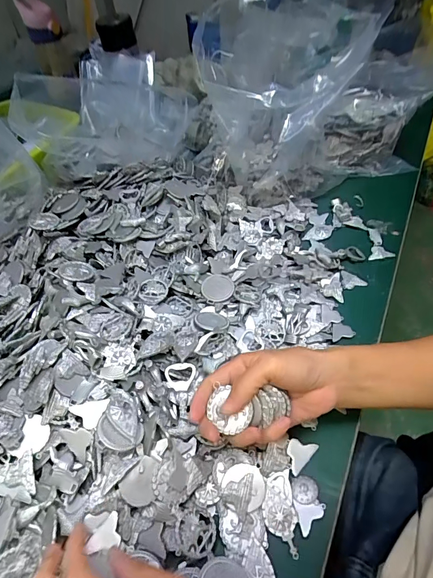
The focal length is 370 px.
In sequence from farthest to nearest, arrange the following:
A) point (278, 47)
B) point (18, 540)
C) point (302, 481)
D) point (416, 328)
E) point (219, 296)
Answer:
1. point (416, 328)
2. point (278, 47)
3. point (219, 296)
4. point (302, 481)
5. point (18, 540)

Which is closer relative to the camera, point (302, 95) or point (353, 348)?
point (353, 348)

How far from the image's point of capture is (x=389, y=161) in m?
0.625

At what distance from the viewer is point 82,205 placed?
0.514 metres

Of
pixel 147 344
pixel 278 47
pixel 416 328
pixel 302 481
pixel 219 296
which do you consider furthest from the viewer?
pixel 416 328

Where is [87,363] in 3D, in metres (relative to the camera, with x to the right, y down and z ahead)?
(-0.129, 0.075, 0.372)

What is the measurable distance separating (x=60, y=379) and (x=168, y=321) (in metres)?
0.122

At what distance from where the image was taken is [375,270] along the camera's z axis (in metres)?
0.495

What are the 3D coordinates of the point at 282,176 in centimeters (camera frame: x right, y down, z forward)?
(10.2, -17.3, 57.2)

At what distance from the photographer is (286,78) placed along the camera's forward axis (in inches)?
31.98

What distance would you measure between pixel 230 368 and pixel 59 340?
0.184m

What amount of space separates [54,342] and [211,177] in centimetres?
35.3

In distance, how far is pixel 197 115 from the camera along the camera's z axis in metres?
0.670

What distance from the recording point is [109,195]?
529 millimetres

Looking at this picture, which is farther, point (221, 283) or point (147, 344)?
point (221, 283)

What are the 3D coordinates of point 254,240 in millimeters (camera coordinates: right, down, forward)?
(53, -68, 523)

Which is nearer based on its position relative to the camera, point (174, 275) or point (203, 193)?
point (174, 275)

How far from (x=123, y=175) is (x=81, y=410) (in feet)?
1.187

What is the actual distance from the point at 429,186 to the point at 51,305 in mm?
1711

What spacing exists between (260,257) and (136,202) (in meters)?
0.186

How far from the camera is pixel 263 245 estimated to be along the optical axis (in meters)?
0.521

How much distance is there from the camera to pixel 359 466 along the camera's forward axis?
445mm

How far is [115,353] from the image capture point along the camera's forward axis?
0.371 metres
